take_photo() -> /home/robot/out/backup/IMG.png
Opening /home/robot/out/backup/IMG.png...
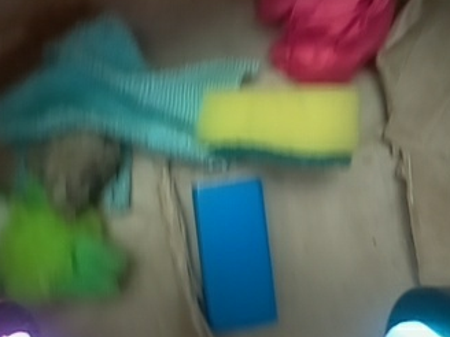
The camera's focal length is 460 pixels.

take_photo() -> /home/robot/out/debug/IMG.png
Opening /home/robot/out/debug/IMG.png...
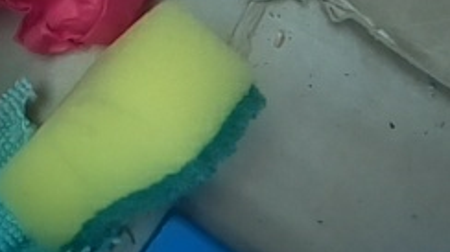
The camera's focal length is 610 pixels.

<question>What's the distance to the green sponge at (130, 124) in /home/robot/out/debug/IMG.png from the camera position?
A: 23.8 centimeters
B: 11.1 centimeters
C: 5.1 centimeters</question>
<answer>B: 11.1 centimeters</answer>
